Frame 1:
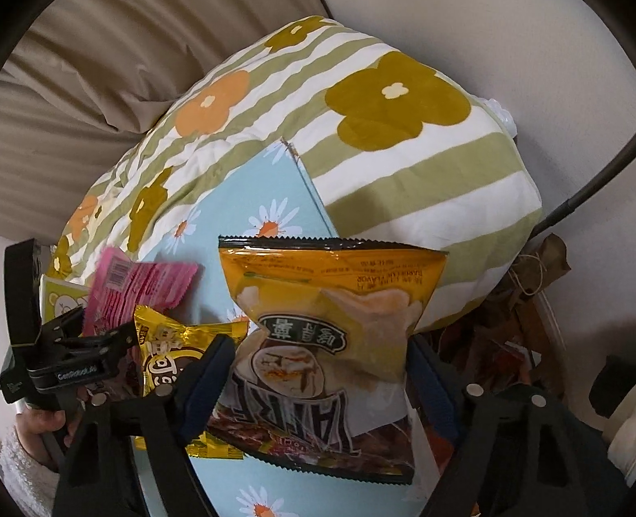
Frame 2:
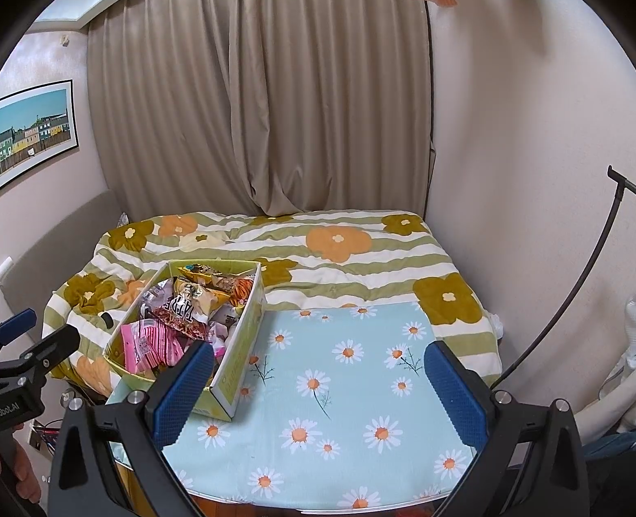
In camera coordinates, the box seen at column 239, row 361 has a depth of 38.9 centimeters.
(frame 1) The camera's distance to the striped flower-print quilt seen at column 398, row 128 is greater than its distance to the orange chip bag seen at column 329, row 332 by 27.1 centimeters.
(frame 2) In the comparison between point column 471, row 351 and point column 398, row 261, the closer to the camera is point column 471, row 351.
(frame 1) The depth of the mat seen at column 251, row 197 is 20.6 centimeters.
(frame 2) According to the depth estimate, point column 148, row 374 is 30.5 centimeters from the camera.
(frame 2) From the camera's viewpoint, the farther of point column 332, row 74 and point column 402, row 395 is point column 332, row 74.
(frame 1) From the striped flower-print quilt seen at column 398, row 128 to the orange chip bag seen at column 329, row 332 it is 39.0 centimeters.
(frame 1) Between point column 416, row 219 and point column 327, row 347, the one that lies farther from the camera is point column 416, row 219.
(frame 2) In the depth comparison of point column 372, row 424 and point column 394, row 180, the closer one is point column 372, row 424.
